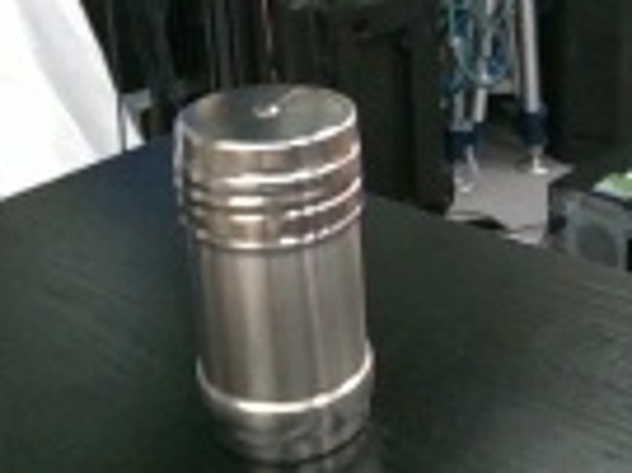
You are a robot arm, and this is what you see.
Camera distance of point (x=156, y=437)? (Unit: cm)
25.6 cm, roughly.
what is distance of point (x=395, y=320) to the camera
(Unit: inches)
It's roughly 11.7 in from the lens.
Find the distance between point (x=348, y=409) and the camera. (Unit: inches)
The camera is 9.6 in from point (x=348, y=409).
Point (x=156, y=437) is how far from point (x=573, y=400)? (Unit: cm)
I get 10.3 cm.
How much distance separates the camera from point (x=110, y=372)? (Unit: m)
Roughly 0.284 m from the viewpoint.
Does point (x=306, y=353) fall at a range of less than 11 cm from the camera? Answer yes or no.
No
